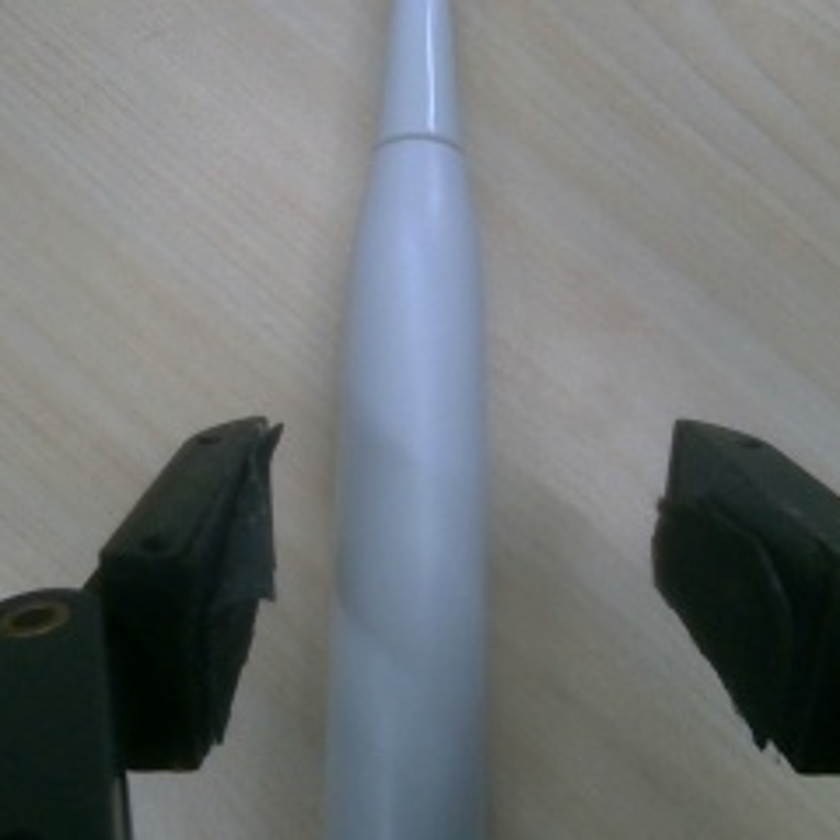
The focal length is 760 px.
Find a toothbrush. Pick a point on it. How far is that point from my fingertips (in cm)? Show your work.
Where the fingertips would meet: at (457, 464), depth ≈ 11.2 cm
Toothbrush: at (407, 726), depth ≈ 11.6 cm
Forward = object depth − fingertip depth = 11.6 − 11.2 = 0.4 cm
Right of the fingertips ≈ -0.7 cm
Down from the fingertips ≈ 4.0 cm
Straight-line distance = √(forward² + right² + down²) = √(0.4² + (-0.7)² + 4.0²) = 4.1 cm
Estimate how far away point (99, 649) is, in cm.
6.1
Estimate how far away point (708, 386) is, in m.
0.147
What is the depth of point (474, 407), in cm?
12.9
